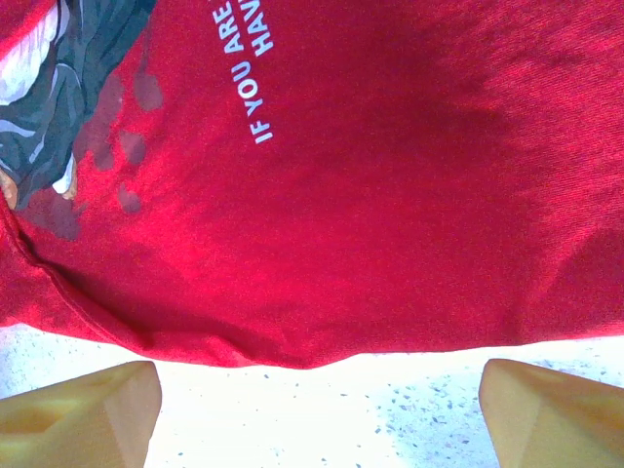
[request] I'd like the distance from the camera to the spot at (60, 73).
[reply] I'd estimate 207 millimetres.
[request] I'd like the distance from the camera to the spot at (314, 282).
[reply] I'd estimate 161 millimetres.
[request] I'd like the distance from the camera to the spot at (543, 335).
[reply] I'd estimate 124 millimetres.
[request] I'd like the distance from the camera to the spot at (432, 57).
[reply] I'd estimate 121 millimetres.
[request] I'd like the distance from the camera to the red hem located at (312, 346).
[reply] I'd estimate 168 millimetres.
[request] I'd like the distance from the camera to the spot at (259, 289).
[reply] I'd estimate 175 millimetres.
